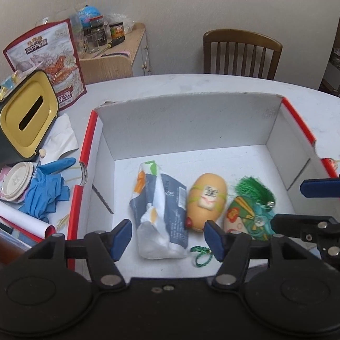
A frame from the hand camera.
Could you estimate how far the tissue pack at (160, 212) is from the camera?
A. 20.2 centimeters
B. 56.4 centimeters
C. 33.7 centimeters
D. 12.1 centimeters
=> A. 20.2 centimeters
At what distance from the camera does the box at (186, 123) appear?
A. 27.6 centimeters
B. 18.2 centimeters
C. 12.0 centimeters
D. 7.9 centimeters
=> A. 27.6 centimeters
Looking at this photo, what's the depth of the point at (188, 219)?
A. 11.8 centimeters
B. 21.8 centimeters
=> B. 21.8 centimeters
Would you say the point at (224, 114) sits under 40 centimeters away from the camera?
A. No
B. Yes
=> B. Yes
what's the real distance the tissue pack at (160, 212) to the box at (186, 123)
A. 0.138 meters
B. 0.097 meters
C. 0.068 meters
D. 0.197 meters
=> A. 0.138 meters
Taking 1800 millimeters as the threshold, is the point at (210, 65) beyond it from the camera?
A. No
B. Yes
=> A. No
